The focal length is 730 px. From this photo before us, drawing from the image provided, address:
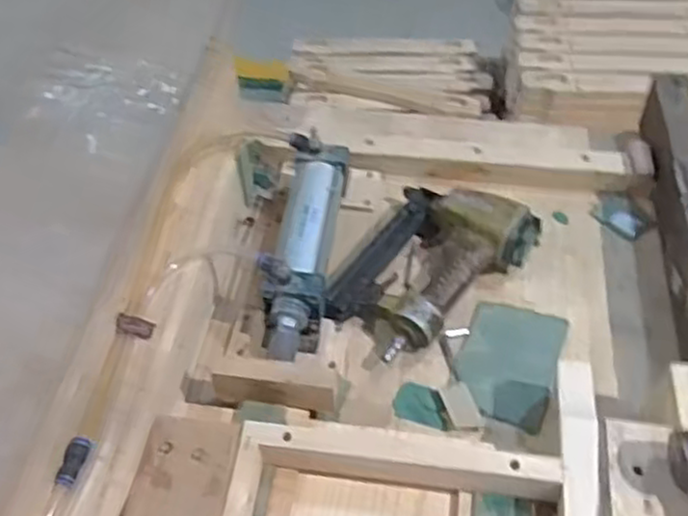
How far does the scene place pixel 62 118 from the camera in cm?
76.9

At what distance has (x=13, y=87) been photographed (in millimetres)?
824

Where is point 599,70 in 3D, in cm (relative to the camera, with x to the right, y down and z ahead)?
(57.6, -42.2, 168.1)

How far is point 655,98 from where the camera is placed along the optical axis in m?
0.90

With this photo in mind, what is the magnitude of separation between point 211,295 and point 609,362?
0.42m

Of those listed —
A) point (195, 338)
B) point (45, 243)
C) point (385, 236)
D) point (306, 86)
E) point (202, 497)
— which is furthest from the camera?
point (306, 86)

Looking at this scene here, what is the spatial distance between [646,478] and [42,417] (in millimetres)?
484

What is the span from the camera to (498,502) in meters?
0.64

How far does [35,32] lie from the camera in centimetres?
91.8

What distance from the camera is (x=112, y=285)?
2.172ft

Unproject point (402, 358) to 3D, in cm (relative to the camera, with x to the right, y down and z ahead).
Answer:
(5.9, 10.3, 75.9)

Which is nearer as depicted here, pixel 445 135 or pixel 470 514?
pixel 470 514

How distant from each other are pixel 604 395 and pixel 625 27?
131.4 centimetres

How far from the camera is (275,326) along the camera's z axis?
0.72 m

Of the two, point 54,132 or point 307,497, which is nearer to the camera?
point 307,497

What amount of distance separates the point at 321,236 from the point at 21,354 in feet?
1.07

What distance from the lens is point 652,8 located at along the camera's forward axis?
1842 millimetres

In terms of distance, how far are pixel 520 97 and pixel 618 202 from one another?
0.90 m

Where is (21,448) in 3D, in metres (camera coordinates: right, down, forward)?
(-0.246, 0.146, 0.552)

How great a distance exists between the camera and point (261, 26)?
275.0 cm

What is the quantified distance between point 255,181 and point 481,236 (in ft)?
0.95

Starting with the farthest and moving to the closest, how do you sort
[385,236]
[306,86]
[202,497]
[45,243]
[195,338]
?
1. [306,86]
2. [385,236]
3. [195,338]
4. [45,243]
5. [202,497]

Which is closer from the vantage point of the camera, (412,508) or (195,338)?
(412,508)
